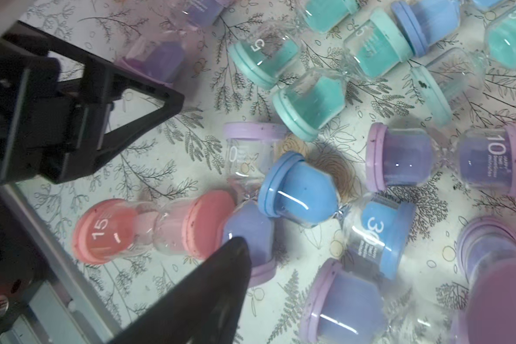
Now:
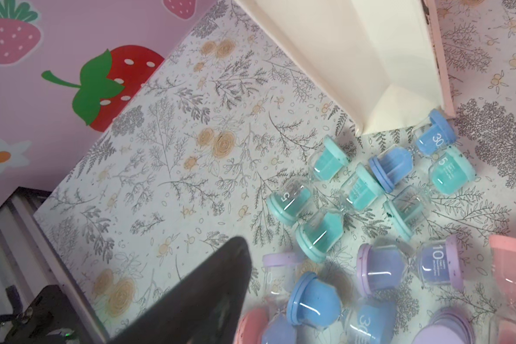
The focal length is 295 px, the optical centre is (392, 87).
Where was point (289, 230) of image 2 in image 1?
[265, 96]
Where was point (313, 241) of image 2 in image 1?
[299, 112]
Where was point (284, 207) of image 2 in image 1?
[257, 62]
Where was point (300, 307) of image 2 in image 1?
[278, 196]
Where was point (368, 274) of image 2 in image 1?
[383, 164]
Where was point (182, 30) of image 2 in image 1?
out of view
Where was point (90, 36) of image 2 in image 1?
out of view
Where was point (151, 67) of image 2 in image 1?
out of view
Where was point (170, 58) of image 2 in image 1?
out of view
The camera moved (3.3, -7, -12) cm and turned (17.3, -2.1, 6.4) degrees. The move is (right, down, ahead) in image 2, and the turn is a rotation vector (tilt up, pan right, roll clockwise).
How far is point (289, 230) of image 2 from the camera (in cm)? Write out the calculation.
Same point in image 1: (265, 96)
Lens distortion: small, but non-square pixels can throw off triangulation
Depth by eye ≈ 36.7 cm
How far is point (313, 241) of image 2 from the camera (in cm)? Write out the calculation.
Same point in image 1: (299, 112)
Lens distortion: small, but non-square pixels can throw off triangulation
Depth by eye ≈ 31.6 cm
